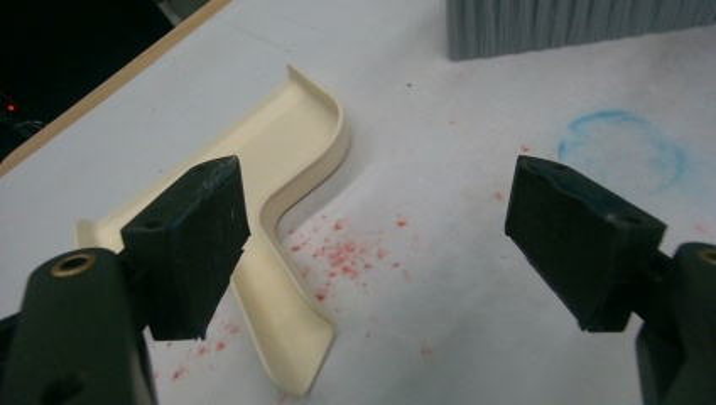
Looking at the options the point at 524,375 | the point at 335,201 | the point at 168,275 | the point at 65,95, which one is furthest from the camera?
the point at 65,95

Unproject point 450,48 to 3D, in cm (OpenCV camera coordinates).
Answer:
(5.5, -9.4, 22.1)

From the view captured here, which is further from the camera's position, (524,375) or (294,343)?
(294,343)

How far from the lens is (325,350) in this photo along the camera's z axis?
0.495ft

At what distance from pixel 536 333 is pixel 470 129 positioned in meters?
0.105

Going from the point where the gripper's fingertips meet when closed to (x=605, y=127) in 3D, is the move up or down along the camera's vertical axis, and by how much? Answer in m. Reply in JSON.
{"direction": "up", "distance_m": 0.030}

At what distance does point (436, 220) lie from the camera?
17.0cm

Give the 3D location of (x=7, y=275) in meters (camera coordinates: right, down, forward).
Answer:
(-0.241, 0.050, 0.251)

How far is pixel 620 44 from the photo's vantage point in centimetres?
19.0

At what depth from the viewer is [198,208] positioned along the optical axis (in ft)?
0.245

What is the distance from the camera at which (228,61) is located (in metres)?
0.318

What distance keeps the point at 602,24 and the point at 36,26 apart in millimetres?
1788

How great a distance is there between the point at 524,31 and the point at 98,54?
5.701ft

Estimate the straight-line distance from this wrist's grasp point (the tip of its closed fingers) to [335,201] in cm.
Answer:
8.9

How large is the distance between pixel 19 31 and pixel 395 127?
1.742m

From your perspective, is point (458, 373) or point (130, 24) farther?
point (130, 24)

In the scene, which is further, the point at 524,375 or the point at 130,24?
the point at 130,24

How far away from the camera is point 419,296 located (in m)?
0.153

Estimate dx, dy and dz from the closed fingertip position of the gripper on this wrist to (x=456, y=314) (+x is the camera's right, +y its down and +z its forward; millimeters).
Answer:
(34, 49, 37)

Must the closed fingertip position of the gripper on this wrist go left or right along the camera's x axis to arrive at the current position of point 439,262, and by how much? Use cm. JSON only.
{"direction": "right", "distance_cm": 3.0}

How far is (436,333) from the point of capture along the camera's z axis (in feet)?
0.470

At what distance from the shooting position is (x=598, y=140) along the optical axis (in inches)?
6.48

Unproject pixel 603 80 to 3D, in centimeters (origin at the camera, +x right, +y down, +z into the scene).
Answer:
(12.2, -6.1, 18.1)

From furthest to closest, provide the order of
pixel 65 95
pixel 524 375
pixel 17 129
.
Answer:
pixel 65 95 > pixel 17 129 > pixel 524 375

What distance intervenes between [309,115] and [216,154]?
0.227ft

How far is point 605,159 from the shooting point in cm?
15.9

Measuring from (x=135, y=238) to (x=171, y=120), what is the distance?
10.42 inches
